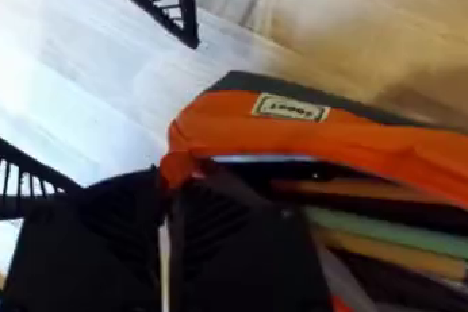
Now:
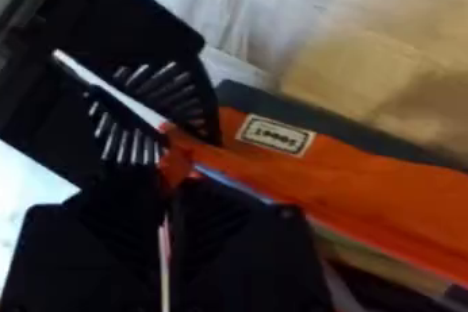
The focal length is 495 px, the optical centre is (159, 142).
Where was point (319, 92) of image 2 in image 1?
[345, 71]
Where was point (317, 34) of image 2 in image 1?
[344, 11]
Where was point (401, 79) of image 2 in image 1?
[431, 59]
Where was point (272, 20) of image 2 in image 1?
out of view
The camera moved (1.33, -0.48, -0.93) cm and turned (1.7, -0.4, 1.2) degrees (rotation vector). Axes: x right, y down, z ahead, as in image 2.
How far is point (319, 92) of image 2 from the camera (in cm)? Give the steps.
Same point in image 1: (345, 71)
Lens distortion: small
Corrected for the turn = (345, 71) rotated by (-1.7, 0.4, -1.2) degrees = (347, 82)
Parallax in x = 347 - 319 = 28 px
Pixels from centre = 347 - 159 = 188 px
Depth = (focal length · move right - pixels from centre · move ahead) / parallax = (495 · 1.33 - 188 · (-0.93)) / 28 = (658.35 - (-174.84)) / 28 = 833.19 / 28 = 29.8 cm
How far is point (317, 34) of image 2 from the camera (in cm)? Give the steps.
Same point in image 1: (344, 11)
Lens distortion: small
Corrected for the turn = (344, 11) rotated by (-1.7, 0.4, -1.2) degrees = (344, 22)
Parallax in x = 344 - 317 = 27 px
Pixels from centre = 344 - 159 = 185 px
Depth = (focal length · move right - pixels from centre · move ahead) / parallax = (495 · 1.33 - 185 · (-0.93)) / 27 = (658.35 - (-172.05)) / 27 = 830.4 / 27 = 30.8 cm
